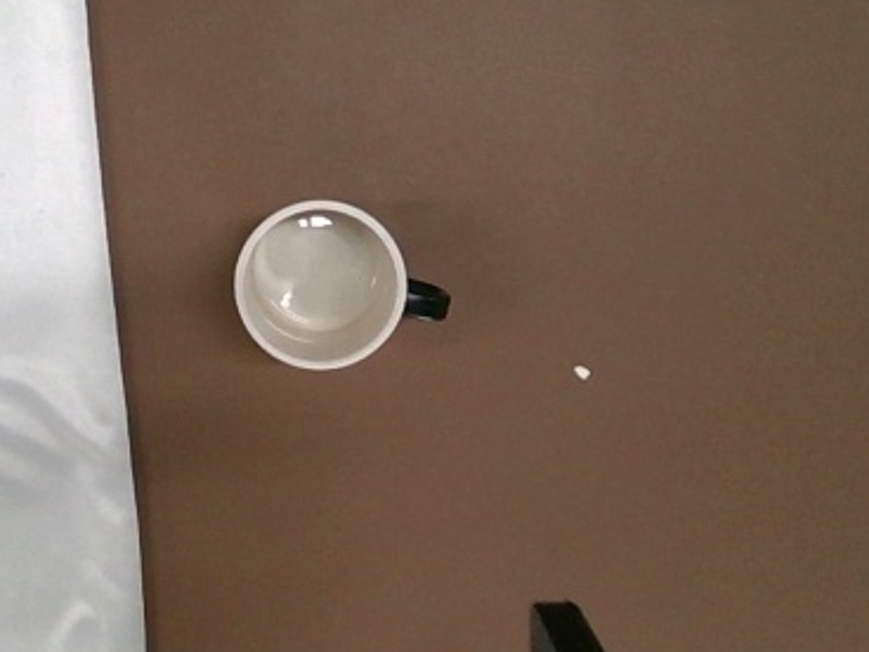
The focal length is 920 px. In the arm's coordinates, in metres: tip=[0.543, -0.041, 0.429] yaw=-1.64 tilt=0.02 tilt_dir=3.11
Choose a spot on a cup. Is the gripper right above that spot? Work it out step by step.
Cup: pixel (327, 289)
Going straight down, the gripper lands at: (301, 292)
Gap right in the image: about 0.016 m
Gap up in the image: about 0.002 m
Image right, in the arm's axes = (cos(yaw), sin(yaw)) = (cos(-1.64), sin(-1.64)) = (-0.069, -0.998)
Image up, in the arm's axes = (-sin(yaw), cos(yaw)) = (0.998, -0.069)
Move = gap right * image right + gap up * image up = 0.016 * (-0.069, -0.998) + 0.002 * (0.998, -0.069) = (0.001, -0.016) m
Target = tip + move = (0.543, -0.041) + (0.001, -0.016) = (0.544, -0.057) m
Distance to move = sqrt(0.001^2 + (-0.016)^2) = 0.016 m
Lined up (within 0.02 m)? 0.016 < 0.02, so yes
